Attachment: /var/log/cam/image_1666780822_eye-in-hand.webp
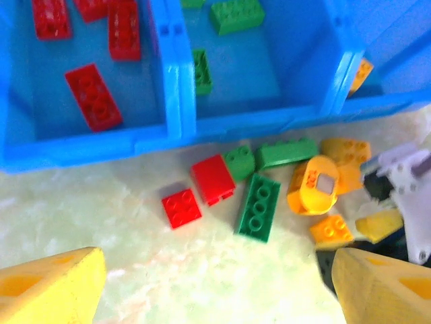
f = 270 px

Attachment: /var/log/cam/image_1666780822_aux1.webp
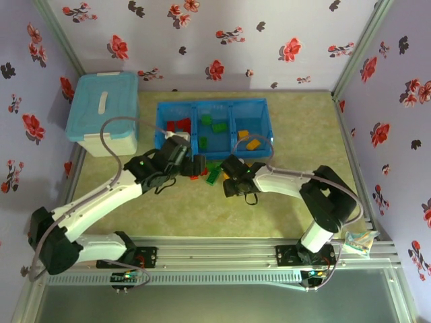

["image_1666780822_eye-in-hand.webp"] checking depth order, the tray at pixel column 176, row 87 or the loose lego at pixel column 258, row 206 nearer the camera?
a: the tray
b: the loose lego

a

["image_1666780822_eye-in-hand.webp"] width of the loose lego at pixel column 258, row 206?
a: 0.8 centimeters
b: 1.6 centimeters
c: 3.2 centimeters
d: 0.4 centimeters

c

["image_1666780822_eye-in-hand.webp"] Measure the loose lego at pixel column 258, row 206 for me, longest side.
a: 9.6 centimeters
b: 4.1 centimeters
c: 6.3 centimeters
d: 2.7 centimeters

c

